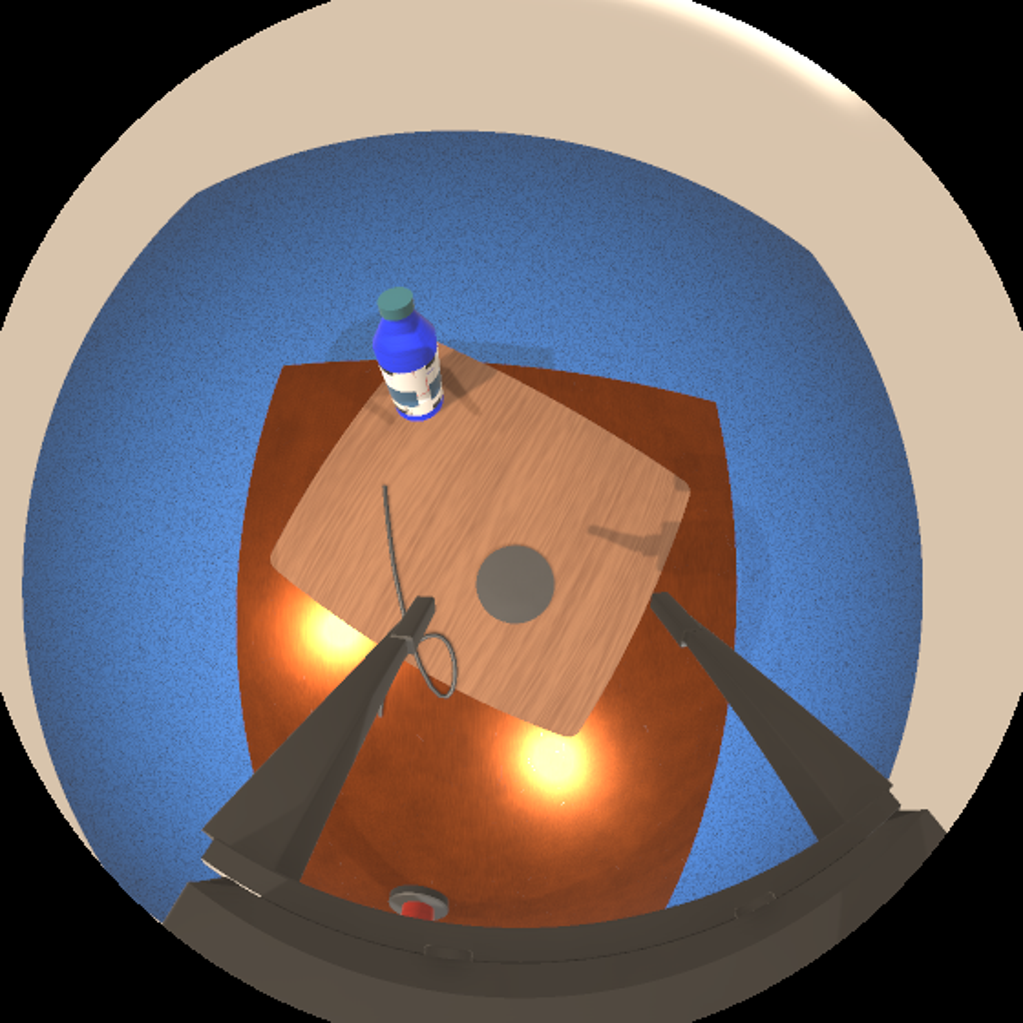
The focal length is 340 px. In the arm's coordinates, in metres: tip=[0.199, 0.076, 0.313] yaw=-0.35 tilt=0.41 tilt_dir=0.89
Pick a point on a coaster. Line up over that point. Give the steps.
Coaster: pixel (516, 585)
Spot straight below the gripper: (498, 588)
Error right in the picture ≈ 0.019 m
Error up in the picture ≈ 0.004 m
Picture right, in the arm's axes = (cos(yaw), sin(yaw)) = (cos(-0.35), sin(-0.35)) = (0.939, -0.343)
Picture up, in the arm's axes = (-sin(yaw), cos(yaw)) = (0.343, 0.939)
Move = error right × picture right + error up × picture up = 0.019 × (0.939, -0.343) + 0.004 × (0.343, 0.939) = (0.019, -0.003) m
Target = tip + move = (0.199, 0.076) + (0.019, -0.003) = (0.218, 0.073) m
Distance to move = √(0.019² + (-0.003)²) = 0.019 m
Lined up before moving (within 0.02 m)? 0.019 < 0.02, so yes
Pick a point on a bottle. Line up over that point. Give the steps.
Bottle: pixel (408, 357)
Spot straight below the gripper: (498, 588)
Error right in the picture ≈ -0.094 m
Error up in the picture ≈ 0.199 m
Picture right, in the arm's axes = (cos(yaw), sin(yaw)) = (cos(-0.35), sin(-0.35)) = (0.939, -0.343)
Picture up, in the arm's axes = (-sin(yaw), cos(yaw)) = (0.343, 0.939)
Move = error right × picture right + error up × picture up = -0.094 × (0.939, -0.343) + 0.199 × (0.343, 0.939) = (-0.020, 0.219) m
Target = tip + move = (0.199, 0.076) + (-0.020, 0.219) = (0.179, 0.295) m
Distance to move = √((-0.020)² + 0.219²) = 0.220 m
Lined up before moving (within 0.02 m)? 0.220 ≥ 0.02, so no
